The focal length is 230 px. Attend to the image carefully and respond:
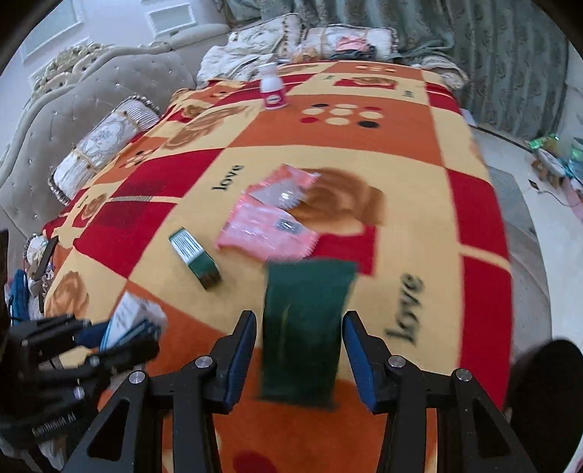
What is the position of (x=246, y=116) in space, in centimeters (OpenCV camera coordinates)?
(-9.6, -25.9, 44.4)

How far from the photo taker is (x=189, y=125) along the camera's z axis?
0.507m

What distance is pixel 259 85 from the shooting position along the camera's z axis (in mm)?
636

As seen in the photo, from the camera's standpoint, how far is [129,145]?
70.3 cm

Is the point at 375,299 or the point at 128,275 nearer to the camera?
the point at 375,299

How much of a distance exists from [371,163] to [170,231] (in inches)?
10.26

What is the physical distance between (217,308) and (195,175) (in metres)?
0.233

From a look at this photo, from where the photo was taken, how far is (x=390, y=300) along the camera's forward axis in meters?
0.161

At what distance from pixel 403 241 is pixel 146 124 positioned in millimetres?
1198

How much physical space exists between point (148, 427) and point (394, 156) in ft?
1.087

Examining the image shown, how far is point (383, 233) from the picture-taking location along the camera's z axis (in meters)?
0.201

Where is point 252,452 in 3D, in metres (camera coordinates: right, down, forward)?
(-0.028, 0.146, 0.106)

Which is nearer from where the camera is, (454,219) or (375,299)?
(375,299)

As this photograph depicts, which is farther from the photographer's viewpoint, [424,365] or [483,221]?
[483,221]

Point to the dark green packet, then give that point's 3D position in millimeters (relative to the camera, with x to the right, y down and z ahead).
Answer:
(305, 326), at (6, 41, 101)

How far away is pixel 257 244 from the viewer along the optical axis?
20.6cm

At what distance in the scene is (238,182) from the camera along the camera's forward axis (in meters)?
0.292

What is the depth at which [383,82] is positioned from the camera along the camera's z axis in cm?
49.9
